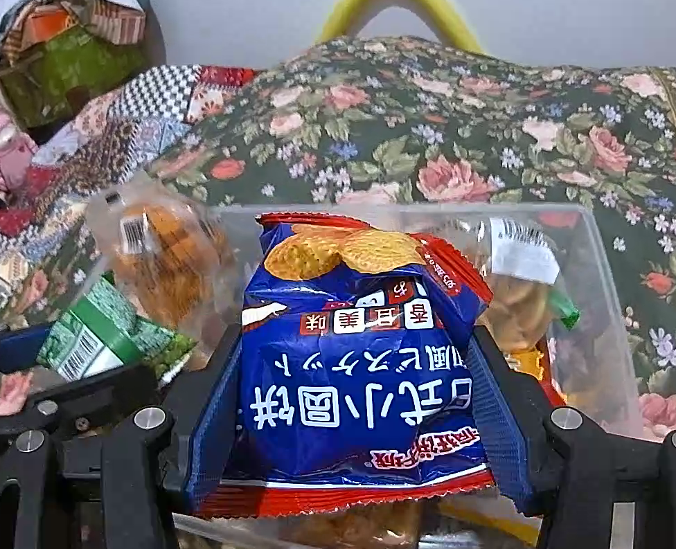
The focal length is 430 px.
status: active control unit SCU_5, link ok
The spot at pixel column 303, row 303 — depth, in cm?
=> About 11.1 cm
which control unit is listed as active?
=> The active control unit is SCU_5.
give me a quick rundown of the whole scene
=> A black gripper with blue pads has its fingers either side of a blue and red snack packet, which appears upside down in the view. Behind and below it is a clear plastic bin with other packaged items, including a green packet on the left. Floral and patchwork fabric fills the background, with a yellow curved shape against the pale wall at the top.
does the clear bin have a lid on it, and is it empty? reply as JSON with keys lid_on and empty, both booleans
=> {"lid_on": false, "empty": false}
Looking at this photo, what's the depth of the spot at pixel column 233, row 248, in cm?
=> About 23.1 cm
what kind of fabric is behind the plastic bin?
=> It's a dark green floral fabric with pink roses and small pale flowers.
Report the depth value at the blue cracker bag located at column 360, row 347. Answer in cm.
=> About 9.9 cm
